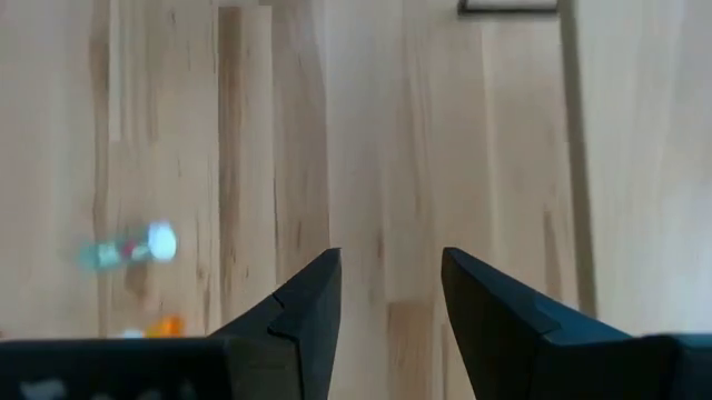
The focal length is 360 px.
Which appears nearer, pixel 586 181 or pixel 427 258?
pixel 586 181

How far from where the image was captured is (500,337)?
0.232 feet

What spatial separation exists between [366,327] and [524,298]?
0.765 feet

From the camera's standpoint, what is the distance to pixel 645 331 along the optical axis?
14.9 cm

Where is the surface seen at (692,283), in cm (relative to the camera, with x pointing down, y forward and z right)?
(3.6, 15.2, 14.0)

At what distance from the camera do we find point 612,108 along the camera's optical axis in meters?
0.15

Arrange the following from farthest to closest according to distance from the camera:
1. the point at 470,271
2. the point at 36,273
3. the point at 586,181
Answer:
the point at 36,273, the point at 586,181, the point at 470,271

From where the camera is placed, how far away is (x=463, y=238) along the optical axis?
29.6 cm

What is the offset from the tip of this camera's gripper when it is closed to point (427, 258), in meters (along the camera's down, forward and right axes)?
(0.029, 0.184, 0.042)

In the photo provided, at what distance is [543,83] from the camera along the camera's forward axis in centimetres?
30.7

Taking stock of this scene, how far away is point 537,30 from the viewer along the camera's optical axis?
30.9 cm

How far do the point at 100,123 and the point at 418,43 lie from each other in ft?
0.88

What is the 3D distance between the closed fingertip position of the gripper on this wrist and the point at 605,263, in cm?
10.0

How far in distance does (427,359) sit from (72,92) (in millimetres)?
358

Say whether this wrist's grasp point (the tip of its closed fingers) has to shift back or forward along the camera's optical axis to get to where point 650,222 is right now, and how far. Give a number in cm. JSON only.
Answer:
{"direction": "forward", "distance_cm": 4.3}

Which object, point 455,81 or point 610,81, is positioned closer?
point 610,81

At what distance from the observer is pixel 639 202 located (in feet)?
0.50

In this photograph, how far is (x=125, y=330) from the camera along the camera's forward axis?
279mm

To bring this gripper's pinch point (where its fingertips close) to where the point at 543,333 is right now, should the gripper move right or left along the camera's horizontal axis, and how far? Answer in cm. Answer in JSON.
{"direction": "right", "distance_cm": 1.9}

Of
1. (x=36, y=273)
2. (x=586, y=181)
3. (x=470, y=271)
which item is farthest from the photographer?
(x=36, y=273)

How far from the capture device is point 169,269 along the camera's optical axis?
283 mm

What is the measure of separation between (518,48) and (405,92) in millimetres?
107

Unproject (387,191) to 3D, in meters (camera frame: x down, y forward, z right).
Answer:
(-0.007, 0.295, 0.020)

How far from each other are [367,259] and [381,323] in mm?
53

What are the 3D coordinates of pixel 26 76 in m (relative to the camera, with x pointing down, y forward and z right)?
(-0.100, 0.285, -0.271)

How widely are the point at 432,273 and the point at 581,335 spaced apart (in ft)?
0.79
